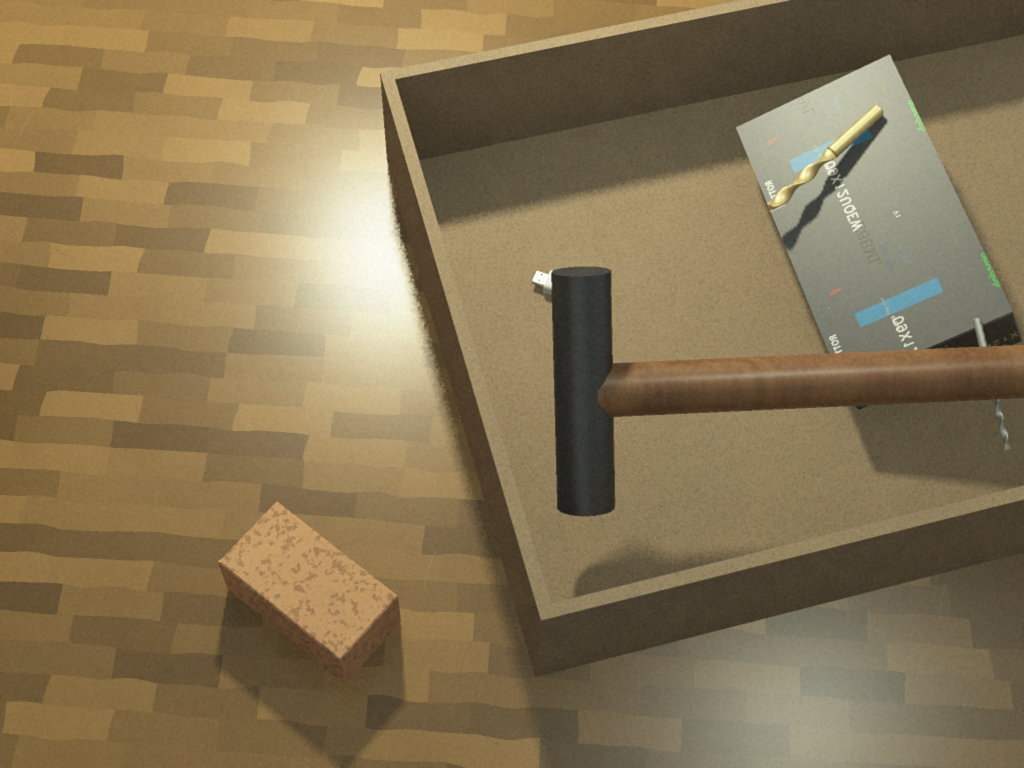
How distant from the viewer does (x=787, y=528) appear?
31.32 inches

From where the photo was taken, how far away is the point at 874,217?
0.82 m

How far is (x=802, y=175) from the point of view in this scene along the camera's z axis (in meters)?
0.83

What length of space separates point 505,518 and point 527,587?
0.120 feet

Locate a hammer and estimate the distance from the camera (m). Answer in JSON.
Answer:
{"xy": [724, 384], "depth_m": 0.740}

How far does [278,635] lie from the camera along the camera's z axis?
2.521ft

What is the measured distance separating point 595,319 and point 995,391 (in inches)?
7.34

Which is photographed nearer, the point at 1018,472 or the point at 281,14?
the point at 1018,472

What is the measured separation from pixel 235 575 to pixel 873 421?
1.054ft

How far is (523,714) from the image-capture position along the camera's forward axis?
2.470 ft

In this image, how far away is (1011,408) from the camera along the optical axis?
829 millimetres

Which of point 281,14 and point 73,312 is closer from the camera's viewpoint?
point 73,312

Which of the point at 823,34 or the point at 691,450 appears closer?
the point at 691,450

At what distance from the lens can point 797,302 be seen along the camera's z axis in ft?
2.81

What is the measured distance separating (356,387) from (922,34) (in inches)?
14.66

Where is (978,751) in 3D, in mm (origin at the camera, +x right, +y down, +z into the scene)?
(211, 166, 749)

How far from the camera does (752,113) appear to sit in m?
0.91

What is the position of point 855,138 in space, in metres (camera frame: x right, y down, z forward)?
(0.172, -0.123, 0.829)
